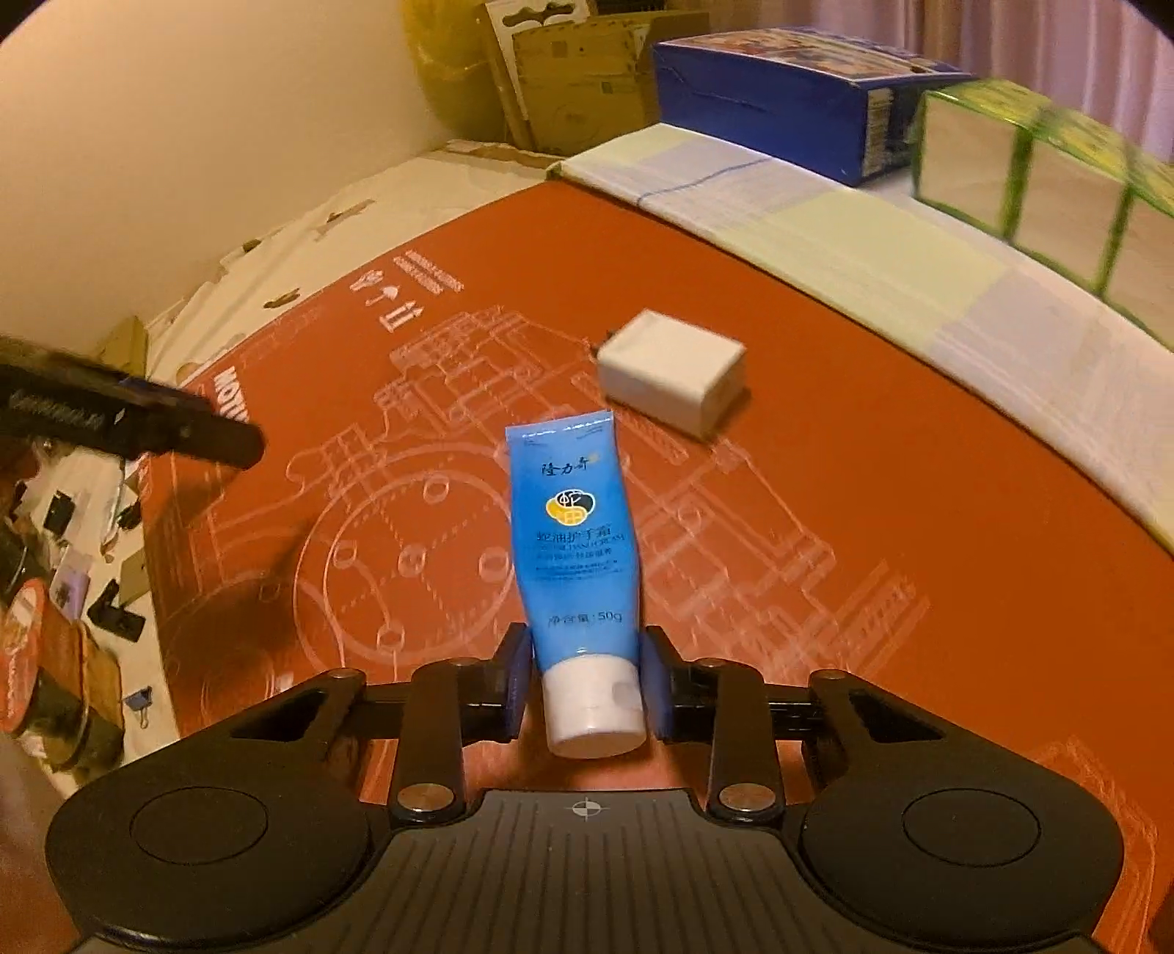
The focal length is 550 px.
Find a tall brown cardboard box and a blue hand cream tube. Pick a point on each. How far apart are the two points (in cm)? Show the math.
Tall brown cardboard box: pixel (585, 78), depth ≈ 92.3 cm
Blue hand cream tube: pixel (577, 564), depth ≈ 15.3 cm
Offset in the image plane ≈ 94.5 cm
Depth offset = 92.3 − 15.3 = 77.0 cm
Total distance = √(offset in the image plane² + depth offset²) = √(94.5² + 77.0²) = 121.9 cm
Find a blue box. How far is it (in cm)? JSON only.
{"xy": [829, 104], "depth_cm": 29.6}
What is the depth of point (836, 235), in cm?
29.6
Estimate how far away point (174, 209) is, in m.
1.011
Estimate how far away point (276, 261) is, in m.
1.125
